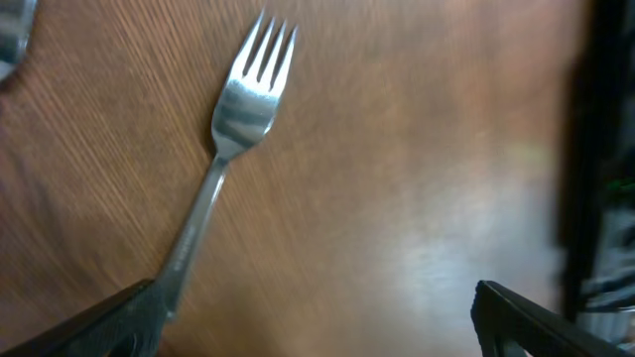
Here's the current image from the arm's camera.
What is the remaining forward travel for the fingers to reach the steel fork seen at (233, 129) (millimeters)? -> 76mm
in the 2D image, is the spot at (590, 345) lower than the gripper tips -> yes
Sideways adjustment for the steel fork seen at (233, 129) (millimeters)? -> left by 39mm
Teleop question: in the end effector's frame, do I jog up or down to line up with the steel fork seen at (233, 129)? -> up
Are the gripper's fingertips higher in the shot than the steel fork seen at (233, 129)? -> no
